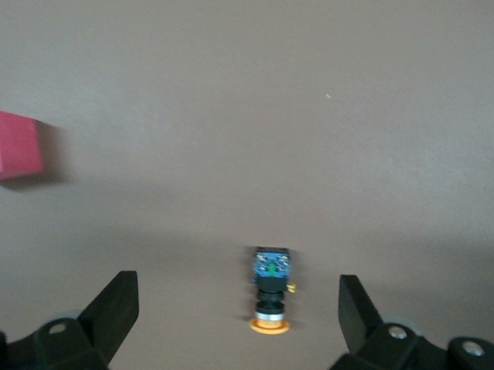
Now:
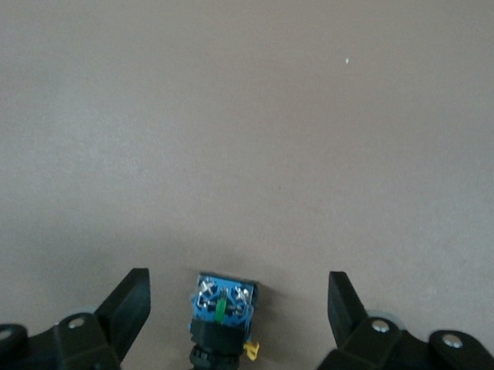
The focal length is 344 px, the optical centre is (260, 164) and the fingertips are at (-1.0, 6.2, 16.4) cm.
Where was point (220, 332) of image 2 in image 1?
[273, 281]
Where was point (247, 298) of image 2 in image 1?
[286, 260]
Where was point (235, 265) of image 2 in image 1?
[277, 241]
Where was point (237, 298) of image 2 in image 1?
[280, 261]
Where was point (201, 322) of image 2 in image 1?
[261, 277]
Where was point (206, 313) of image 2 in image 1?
[263, 272]
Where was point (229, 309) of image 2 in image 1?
[276, 268]
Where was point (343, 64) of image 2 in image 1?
[326, 99]
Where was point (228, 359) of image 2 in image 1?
[278, 294]
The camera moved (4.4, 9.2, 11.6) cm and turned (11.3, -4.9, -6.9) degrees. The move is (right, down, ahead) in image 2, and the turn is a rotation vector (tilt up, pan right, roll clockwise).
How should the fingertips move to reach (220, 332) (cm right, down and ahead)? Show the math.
Same point in image 1: (273, 281)
Lens distortion: small
Corrected for the turn = (273, 281) rotated by (-11.3, 4.9, 6.9) degrees = (285, 367)
Disparity in x = 285 - 220 = 65 px
Pixels from centre = 285 - 260 = 25 px
Depth = (focal length × move right - pixels from centre × move ahead) / disparity = (344 × 4.4 - 25 × 11.6) / 65 = (1513.6 - 290) / 65 = 1223.6 / 65 = 18.8 cm
Right of the camera = (x - centre x) × depth / focal length = (220 - 260) × 18.8 / 344 = -2.2 cm
Down from the camera = (y - centre y) × depth / focal length = (332 - 164) × 18.8 / 344 = 9.2 cm
From the fingertips = (right, down, depth) - fingertips = (-2.2, 9.2, 18.8) - (-1.0, 6.2, 16.4) = (-1.2, 3.0, 2.4) cm
Would the fingertips close on that exact spot? no
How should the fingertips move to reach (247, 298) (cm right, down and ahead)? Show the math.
Same point in image 1: (286, 260)
Lens distortion: small
Corrected for the turn = (286, 260) rotated by (-11.3, 4.9, 6.9) degrees = (302, 344)
Disparity in x = 302 - 247 = 55 px
Pixels from centre = 302 - 260 = 42 px
Depth = (focal length × move right - pixels from centre × move ahead) / disparity = (344 × 4.4 - 42 × 11.6) / 55 = (1513.6 - 487.2) / 55 = 1026.4 / 55 = 18.7 cm
Right of the camera = (x - centre x) × depth / focal length = (247 - 260) × 18.7 / 344 = -0.7 cm
Down from the camera = (y - centre y) × depth / focal length = (298 - 164) × 18.7 / 344 = 7.3 cm
From the fingertips = (right, down, depth) - fingertips = (-0.7, 7.3, 18.7) - (-1.0, 6.2, 16.4) = (0.3, 1.1, 2.3) cm
Would the fingertips close on that exact spot? no
